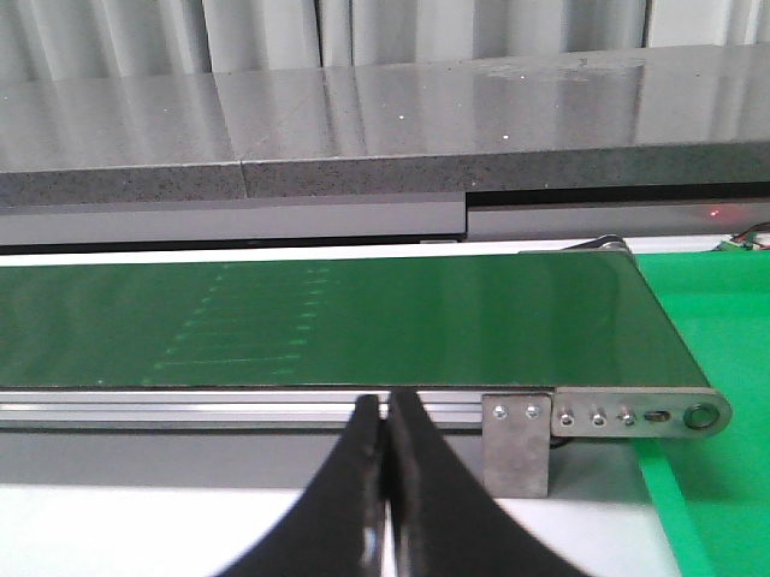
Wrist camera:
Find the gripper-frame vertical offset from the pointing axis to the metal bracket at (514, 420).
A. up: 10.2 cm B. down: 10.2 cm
B.
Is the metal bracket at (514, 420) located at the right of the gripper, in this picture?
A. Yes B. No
A.
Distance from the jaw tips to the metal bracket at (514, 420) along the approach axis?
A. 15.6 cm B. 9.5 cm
A.
